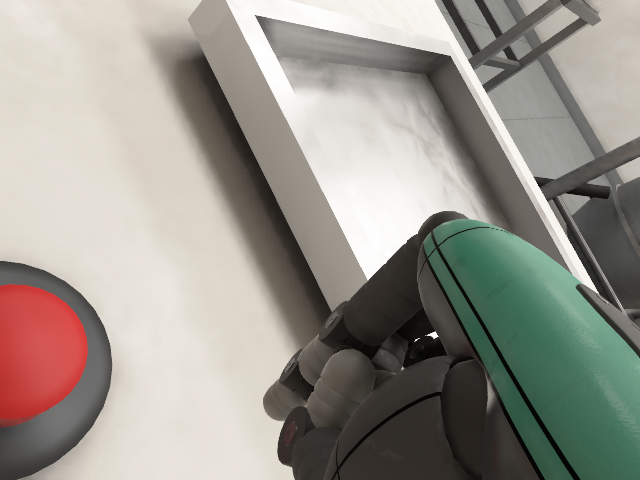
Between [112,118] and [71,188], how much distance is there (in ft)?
0.260

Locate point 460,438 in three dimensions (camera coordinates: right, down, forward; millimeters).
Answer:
(25, 35, 91)

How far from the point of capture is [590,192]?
2806mm

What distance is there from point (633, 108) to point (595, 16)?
295.4cm

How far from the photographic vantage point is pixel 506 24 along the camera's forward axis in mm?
5626

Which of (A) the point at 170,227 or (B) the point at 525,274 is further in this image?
(A) the point at 170,227

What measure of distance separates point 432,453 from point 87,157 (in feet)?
1.177

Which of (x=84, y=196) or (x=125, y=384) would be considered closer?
(x=125, y=384)

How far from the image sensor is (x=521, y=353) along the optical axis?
0.088 meters

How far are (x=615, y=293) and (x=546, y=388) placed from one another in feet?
10.424

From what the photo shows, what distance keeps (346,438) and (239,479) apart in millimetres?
282

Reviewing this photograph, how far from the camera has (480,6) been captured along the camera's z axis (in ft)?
12.057

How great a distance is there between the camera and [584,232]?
9.455 ft

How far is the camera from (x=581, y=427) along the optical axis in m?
0.074

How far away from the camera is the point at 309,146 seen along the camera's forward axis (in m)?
0.448

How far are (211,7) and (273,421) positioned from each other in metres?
0.362

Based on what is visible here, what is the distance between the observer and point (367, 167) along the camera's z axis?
602mm

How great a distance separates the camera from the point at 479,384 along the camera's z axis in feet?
0.304

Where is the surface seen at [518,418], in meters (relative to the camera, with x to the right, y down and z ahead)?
(0.031, 0.028, 0.081)

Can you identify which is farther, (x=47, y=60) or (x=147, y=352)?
(x=47, y=60)

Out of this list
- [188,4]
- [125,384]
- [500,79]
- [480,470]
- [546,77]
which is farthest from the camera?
[546,77]

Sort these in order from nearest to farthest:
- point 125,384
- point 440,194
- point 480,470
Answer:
point 480,470
point 125,384
point 440,194

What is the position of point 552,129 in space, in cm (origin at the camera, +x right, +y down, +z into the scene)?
(226.2, -107.5, 500.7)
